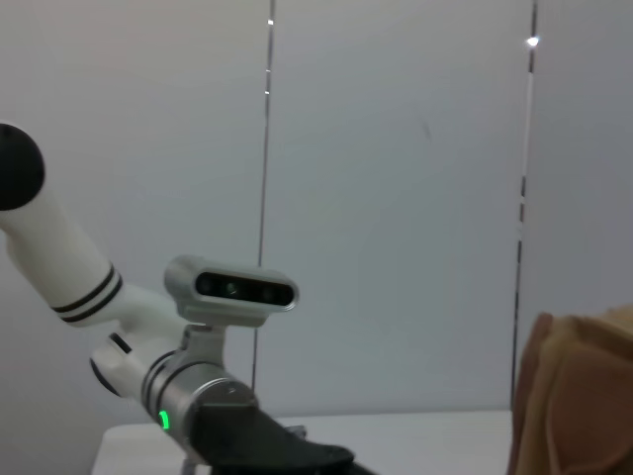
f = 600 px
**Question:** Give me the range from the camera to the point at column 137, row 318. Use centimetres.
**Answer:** 49.8

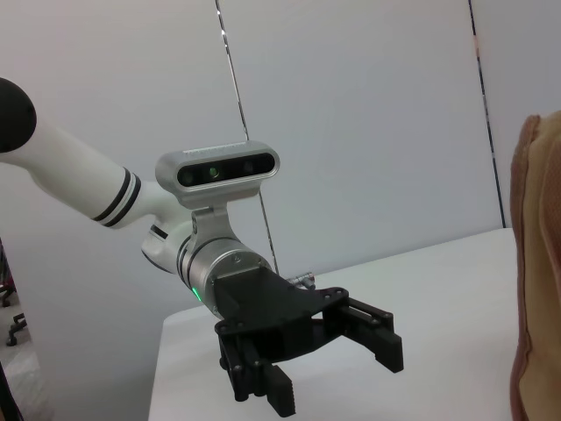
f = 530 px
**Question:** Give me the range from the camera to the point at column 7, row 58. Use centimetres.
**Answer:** 76.3

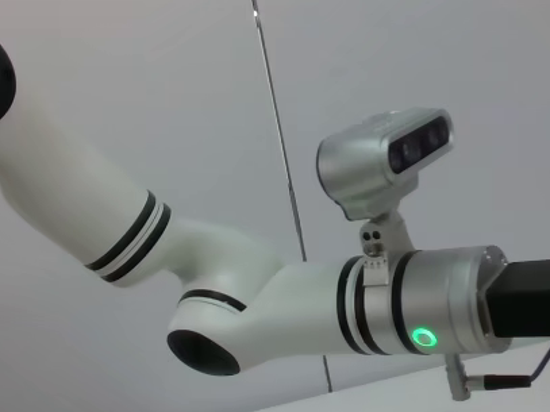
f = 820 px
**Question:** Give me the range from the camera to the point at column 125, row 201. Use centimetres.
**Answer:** 52.1

